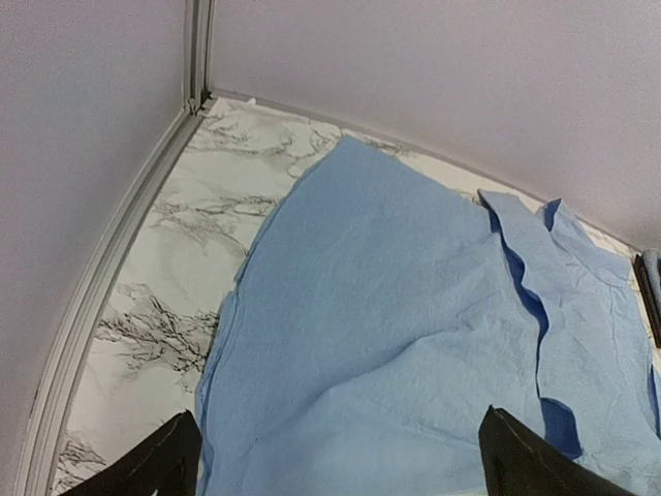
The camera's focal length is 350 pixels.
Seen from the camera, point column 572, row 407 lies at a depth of 344 millimeters.
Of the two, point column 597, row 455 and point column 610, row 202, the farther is point column 610, row 202.
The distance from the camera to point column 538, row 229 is 493 millimeters.
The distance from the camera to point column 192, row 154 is 385 millimeters.
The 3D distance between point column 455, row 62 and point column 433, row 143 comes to 143 millimeters.
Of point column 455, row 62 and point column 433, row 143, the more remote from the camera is point column 433, row 143.
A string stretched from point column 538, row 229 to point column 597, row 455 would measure 351 millimeters.
